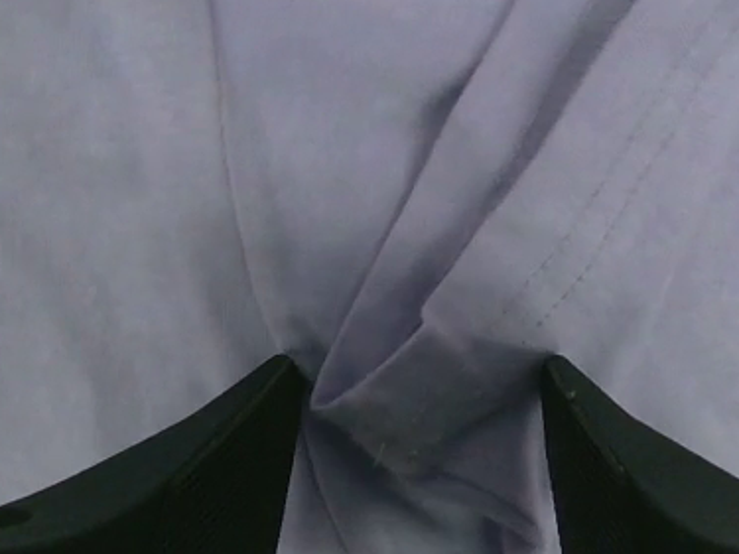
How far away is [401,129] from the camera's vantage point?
0.458 feet

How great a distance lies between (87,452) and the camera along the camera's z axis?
0.15 meters

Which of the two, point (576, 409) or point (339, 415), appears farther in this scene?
point (339, 415)

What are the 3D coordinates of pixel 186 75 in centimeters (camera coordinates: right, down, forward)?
(-3.1, -3.5, 13.6)

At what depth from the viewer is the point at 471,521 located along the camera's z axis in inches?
6.00

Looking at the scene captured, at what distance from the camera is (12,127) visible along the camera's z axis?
0.451 feet

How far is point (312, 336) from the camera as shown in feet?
0.48

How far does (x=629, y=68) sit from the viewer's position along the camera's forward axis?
13.4 centimetres

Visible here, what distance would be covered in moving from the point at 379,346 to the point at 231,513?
0.05 meters

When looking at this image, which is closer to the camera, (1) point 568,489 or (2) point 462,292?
(1) point 568,489

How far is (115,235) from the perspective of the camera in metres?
0.14

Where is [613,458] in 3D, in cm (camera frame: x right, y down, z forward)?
(3.0, 2.2, 9.1)

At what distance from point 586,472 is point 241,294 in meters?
0.07

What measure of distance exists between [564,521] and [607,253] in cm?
5.0

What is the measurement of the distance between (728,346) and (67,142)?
12.8cm

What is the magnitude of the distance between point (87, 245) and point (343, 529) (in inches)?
2.83

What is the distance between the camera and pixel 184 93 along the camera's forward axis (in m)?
0.14

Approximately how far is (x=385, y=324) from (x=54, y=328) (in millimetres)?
60

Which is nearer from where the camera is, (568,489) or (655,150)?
(568,489)

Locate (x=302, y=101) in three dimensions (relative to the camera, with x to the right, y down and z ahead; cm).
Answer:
(-1.1, -3.1, 13.7)

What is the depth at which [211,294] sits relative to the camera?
14.5cm
